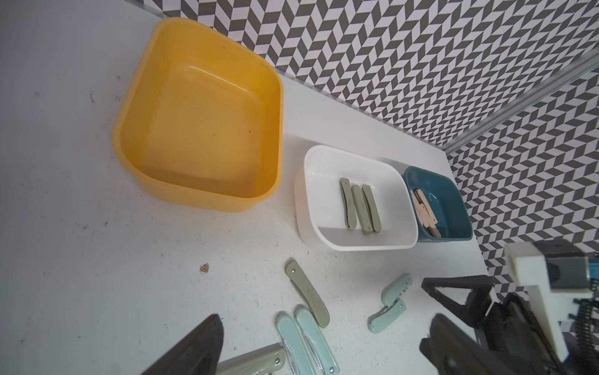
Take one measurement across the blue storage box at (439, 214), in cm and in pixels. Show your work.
Real size ≈ 18.7 cm
Endpoints: (430, 171), (446, 241)
Size in pixels = √((446 − 430)² + (241 − 171)²) = 72 px
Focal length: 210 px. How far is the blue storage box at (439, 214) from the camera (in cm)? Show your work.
Distance from the camera = focal length × real size ÷ size in pixels = 210 × 18.7 ÷ 72 = 54.5 cm
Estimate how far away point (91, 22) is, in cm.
29.2
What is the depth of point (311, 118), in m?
0.470
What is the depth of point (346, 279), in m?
0.368
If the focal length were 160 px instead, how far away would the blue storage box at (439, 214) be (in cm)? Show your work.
Distance from the camera = focal length × real size ÷ size in pixels = 160 × 18.7 ÷ 72 = 41.6 cm
